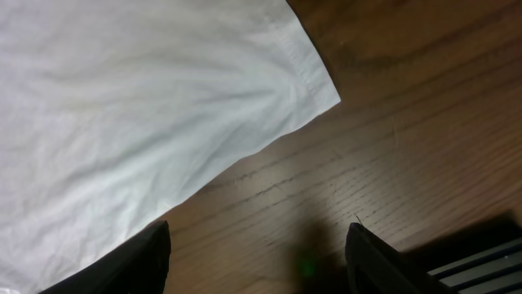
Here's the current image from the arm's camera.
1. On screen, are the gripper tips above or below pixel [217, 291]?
In the camera image, the gripper tips are above pixel [217, 291].
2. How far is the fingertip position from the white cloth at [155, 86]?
Around 17.7 cm, I'd say.
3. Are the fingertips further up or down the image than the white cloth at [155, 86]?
The fingertips are further down in the image.
